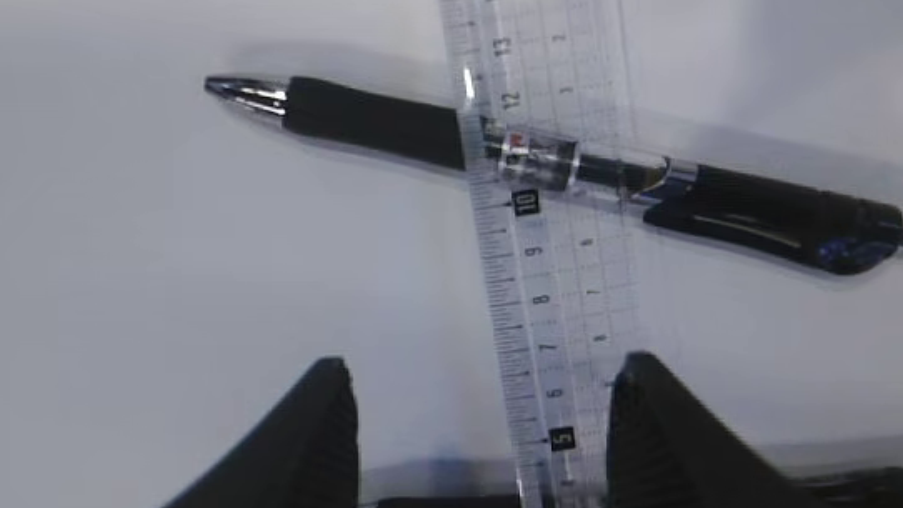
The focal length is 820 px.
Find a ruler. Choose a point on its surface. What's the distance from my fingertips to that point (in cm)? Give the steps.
Where the fingertips would meet: pixel (480, 379), depth ≈ 12.1 cm
Ruler: pixel (523, 10), depth ≈ 15.8 cm
Ahead = object depth - fingertip depth = 15.8 - 12.1 = 3.7 cm
Right of the fingertips ≈ 0.8 cm
Down from the fingertips ≈ -6.4 cm
Straight-line distance = √(ahead² + right² + down²) = √(3.7² + 0.8² + (-6.4)²) = 7.4 cm
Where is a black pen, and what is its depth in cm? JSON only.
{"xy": [823, 230], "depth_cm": 16.2}
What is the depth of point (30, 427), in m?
0.175
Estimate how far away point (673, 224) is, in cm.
16.5
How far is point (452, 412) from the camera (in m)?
0.178
